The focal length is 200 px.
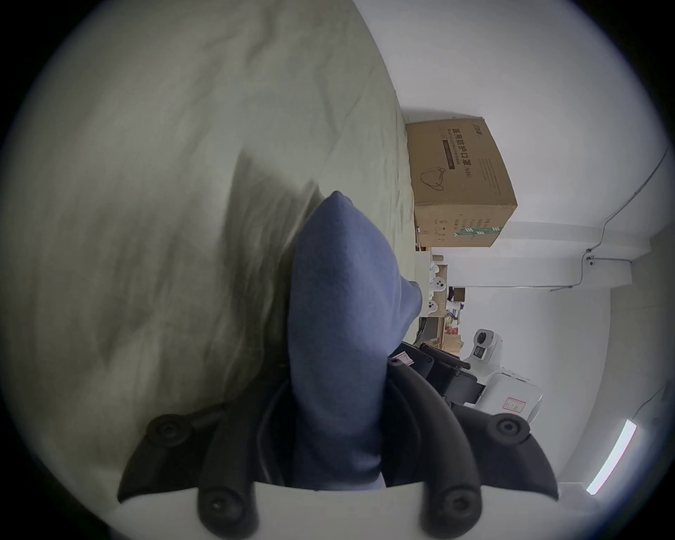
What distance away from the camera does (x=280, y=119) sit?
8.4cm

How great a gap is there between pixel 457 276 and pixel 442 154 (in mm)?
2285

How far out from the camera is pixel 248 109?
2.56 inches

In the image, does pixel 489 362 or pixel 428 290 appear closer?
pixel 489 362

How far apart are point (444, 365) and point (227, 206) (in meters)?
0.228

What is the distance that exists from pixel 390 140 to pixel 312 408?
0.468 m

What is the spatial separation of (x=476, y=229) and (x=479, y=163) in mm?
348

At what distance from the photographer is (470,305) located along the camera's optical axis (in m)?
2.534

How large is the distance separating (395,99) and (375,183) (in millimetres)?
748

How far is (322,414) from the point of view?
6.6cm

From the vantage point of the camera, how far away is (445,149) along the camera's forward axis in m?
0.800

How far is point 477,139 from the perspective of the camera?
72.7 centimetres

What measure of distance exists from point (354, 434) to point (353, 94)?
0.301m

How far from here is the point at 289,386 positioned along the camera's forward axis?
7.8cm

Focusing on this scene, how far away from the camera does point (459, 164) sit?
0.755 metres

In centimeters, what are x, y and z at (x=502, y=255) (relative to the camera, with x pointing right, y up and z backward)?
(242.7, 22.4, -229.4)

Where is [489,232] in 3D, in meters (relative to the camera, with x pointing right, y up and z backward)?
(0.830, 0.209, -0.882)

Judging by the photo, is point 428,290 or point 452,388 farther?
point 428,290

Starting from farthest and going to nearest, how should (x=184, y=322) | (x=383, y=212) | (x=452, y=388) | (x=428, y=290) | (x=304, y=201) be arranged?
1. (x=428, y=290)
2. (x=383, y=212)
3. (x=452, y=388)
4. (x=304, y=201)
5. (x=184, y=322)

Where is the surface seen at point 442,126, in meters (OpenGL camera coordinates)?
(0.584, 0.808, -0.829)

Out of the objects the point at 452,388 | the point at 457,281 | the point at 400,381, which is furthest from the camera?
the point at 457,281

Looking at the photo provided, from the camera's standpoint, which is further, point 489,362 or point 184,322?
point 489,362

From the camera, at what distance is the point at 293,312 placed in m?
0.085
